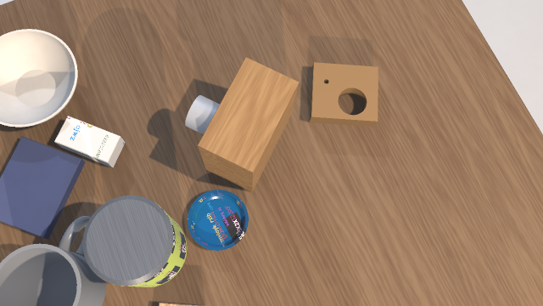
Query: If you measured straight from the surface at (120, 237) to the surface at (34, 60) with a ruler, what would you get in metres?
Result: roughly 0.260m
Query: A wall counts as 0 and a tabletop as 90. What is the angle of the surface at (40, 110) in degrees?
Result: roughly 55°
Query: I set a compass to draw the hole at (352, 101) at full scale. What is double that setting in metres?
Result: roughly 0.031m
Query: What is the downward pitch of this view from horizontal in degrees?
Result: roughly 75°
